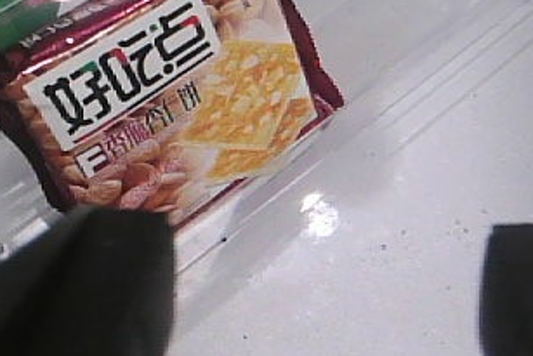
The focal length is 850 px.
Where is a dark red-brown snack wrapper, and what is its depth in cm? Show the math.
Pixel: (167, 91)
Edge pixels: (35, 171), (297, 14)
Size in pixels = sqrt((297 - 35)^2 + (171 - 14)^2) = 305 px
True size: about 13.6 cm
Distance from the camera = focal length * true size / size in pixels = 850 * 13.6 / 305 = 37.9 cm
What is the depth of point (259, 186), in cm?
43.6
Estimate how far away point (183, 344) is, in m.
0.39
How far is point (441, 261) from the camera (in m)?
0.41
